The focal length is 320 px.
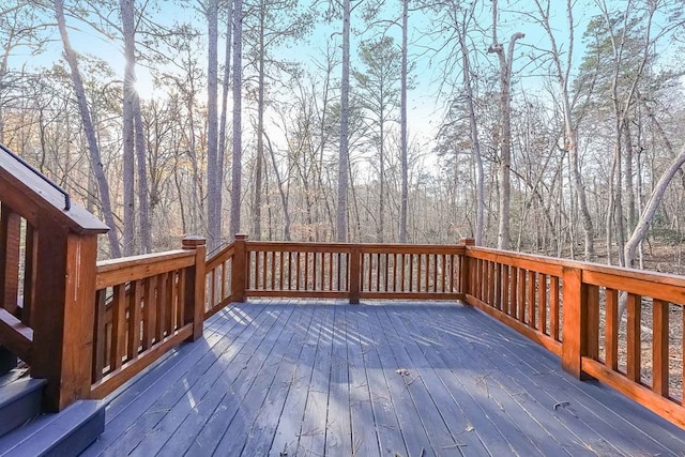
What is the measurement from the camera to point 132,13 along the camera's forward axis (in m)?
6.32

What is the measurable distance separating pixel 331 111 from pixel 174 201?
32.4 ft

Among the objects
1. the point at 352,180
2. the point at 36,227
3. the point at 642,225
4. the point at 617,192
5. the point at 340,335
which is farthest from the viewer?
the point at 352,180

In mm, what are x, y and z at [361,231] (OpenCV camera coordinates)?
(1043, 179, 17594)

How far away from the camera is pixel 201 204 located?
42.3ft

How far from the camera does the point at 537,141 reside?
11.8m

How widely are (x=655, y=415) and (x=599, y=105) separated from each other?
10.8 metres

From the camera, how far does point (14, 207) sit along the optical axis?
1.36m

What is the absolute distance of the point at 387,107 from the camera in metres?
12.3

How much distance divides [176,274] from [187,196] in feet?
51.0

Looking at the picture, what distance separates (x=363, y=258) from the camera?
442 centimetres

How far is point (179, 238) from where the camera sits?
44.2 ft

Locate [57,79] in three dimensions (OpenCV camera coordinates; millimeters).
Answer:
(-7067, -3686, 7828)

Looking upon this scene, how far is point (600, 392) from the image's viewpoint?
2033mm

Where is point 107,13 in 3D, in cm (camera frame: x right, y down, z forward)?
(-491, -450, 661)

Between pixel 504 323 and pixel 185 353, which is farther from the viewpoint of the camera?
pixel 504 323

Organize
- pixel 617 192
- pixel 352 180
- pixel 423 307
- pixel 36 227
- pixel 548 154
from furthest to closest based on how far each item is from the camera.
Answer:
1. pixel 352 180
2. pixel 548 154
3. pixel 617 192
4. pixel 423 307
5. pixel 36 227

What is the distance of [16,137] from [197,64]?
5323mm

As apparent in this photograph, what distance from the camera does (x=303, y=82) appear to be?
1242 centimetres

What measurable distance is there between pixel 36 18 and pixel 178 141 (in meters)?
5.24

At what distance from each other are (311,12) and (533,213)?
525 inches

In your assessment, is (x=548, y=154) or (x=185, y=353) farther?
(x=548, y=154)

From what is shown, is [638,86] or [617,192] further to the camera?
[617,192]
